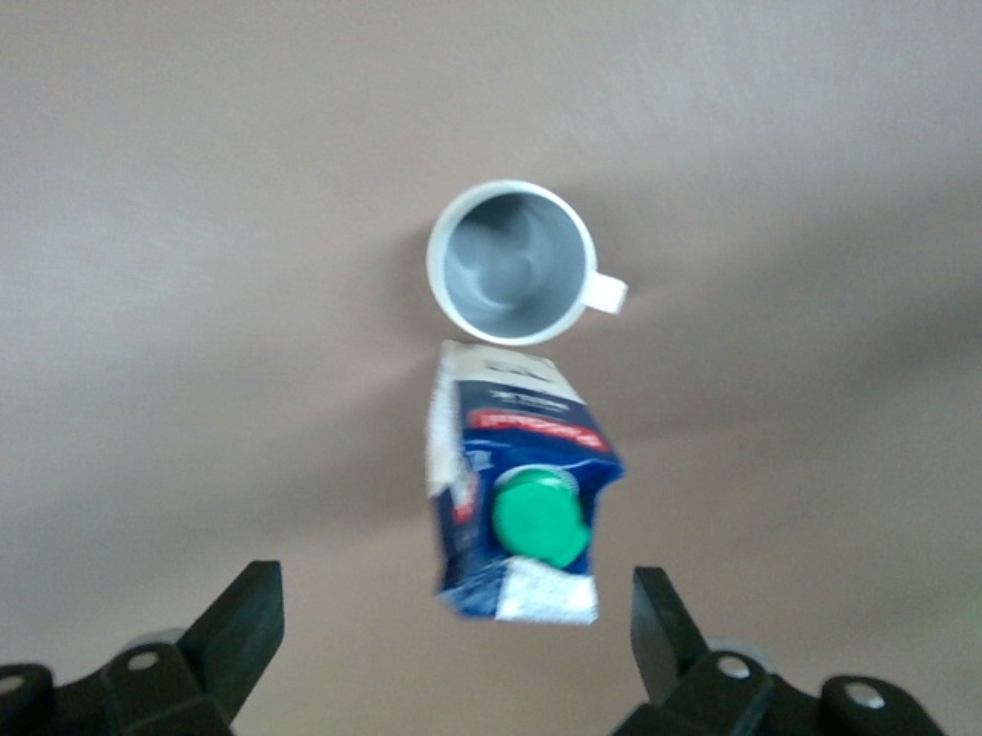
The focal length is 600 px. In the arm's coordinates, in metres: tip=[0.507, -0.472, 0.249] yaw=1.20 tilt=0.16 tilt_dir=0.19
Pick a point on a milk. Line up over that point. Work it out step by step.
Milk: pixel (523, 474)
Where the gripper would land: (453, 486)
Error right in the image: about 0.027 m
Error up in the image: about 0.008 m
Image right, in the arm's axes = (cos(yaw), sin(yaw)) = (cos(1.20), sin(1.20)) = (0.362, 0.932)
Image up, in the arm's axes = (-sin(yaw), cos(yaw)) = (-0.932, 0.362)
Move = error right * image right + error up * image up = 0.027 * (0.362, 0.932) + 0.008 * (-0.932, 0.362) = (0.002, 0.028) m
Target = tip + move = (0.507, -0.472) + (0.002, 0.028) = (0.509, -0.444) m
Length of the move = sqrt(0.002^2 + 0.028^2) = 0.028 m
Lined up already (within 0.02 m)? 0.028 >= 0.02, so no
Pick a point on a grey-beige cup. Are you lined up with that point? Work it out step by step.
Grey-beige cup: pixel (510, 264)
Where the gripper would land: (453, 486)
Error right in the image: about 0.044 m
Error up in the image: about 0.080 m
Image right, in the arm's axes = (cos(yaw), sin(yaw)) = (cos(1.20), sin(1.20)) = (0.362, 0.932)
Image up, in the arm's axes = (-sin(yaw), cos(yaw)) = (-0.932, 0.362)
Move = error right * image right + error up * image up = 0.044 * (0.362, 0.932) + 0.080 * (-0.932, 0.362) = (-0.059, 0.070) m
Target = tip + move = (0.507, -0.472) + (-0.059, 0.070) = (0.448, -0.402) m
Length of the move = sqrt((-0.059)^2 + 0.070^2) = 0.092 m
Lined up (within 0.02 m)? 0.092 >= 0.02, so no
